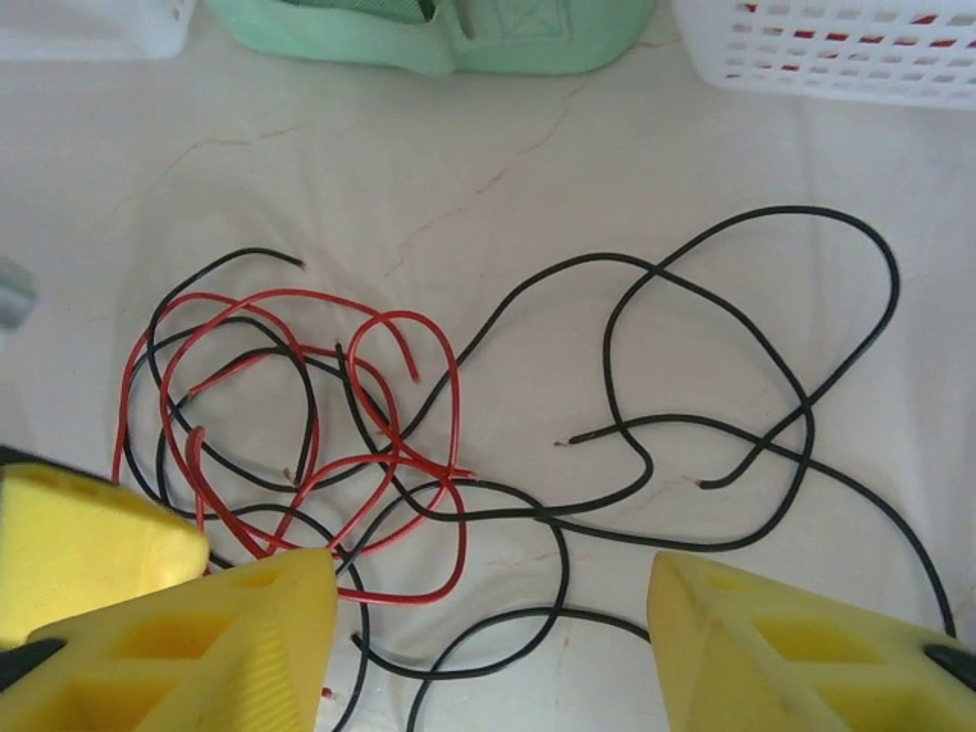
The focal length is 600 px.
For the green pouch to end up at the white plastic basket at pixel (38, 29), does it shift right or left?
[A] right
[B] left
=> [B]
Does forward motion of 0.6 metres put the gripper's fingertips on the near side of the point level with the white plastic basket at pixel (38, 29)?
[A] No
[B] Yes
=> [A]
